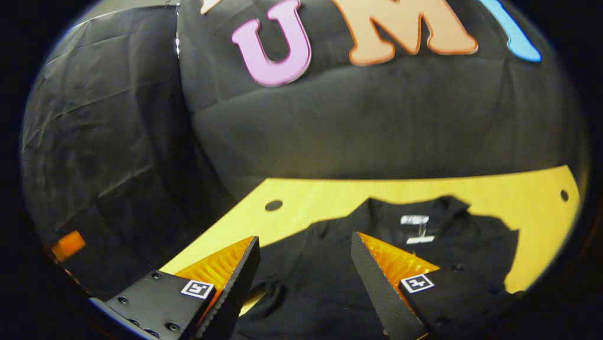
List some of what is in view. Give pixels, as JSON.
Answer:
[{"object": "black garment", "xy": [338, 274]}, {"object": "yellow-wood table", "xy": [504, 190]}]

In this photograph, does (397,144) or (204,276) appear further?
(397,144)

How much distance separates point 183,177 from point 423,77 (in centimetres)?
106.0

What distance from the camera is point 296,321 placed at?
0.646ft

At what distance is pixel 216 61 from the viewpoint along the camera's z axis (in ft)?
1.997

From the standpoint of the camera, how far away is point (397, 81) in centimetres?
39.3

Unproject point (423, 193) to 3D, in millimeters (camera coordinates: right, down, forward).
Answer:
(292, 60, 398)

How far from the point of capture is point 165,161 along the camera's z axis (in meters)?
0.760

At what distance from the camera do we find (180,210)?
0.825 metres

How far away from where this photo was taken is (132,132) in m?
0.584

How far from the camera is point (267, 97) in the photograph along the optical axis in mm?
599

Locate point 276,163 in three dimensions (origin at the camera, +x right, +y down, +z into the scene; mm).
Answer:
(-95, -30, 745)

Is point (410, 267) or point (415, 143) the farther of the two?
point (415, 143)

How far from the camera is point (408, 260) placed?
3.76 inches

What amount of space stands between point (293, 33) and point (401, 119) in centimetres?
40.4

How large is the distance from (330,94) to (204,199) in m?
0.865

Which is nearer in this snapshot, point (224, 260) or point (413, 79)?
point (224, 260)

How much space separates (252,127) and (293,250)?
53.0cm
